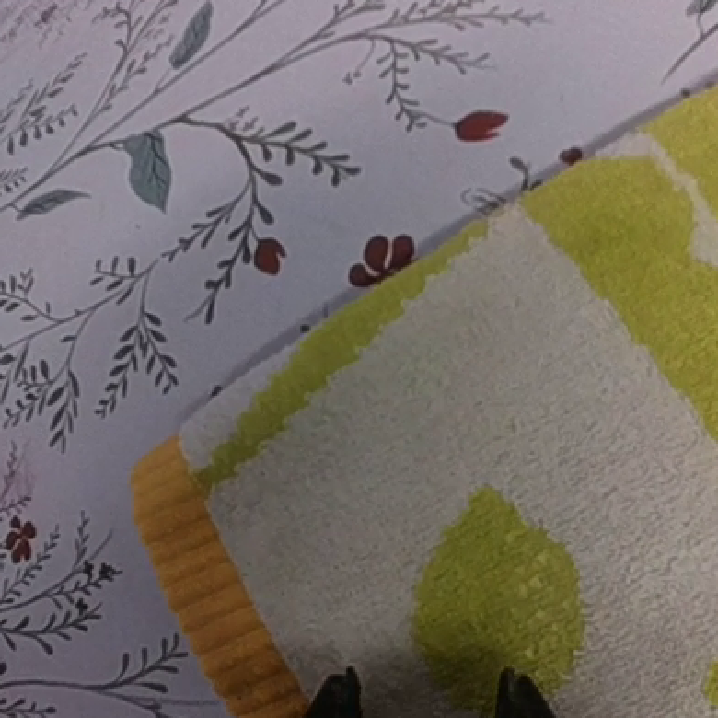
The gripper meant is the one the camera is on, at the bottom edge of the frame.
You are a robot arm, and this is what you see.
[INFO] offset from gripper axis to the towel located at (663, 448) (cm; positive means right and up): (3.9, 3.5)
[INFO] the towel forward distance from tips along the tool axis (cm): 2.2
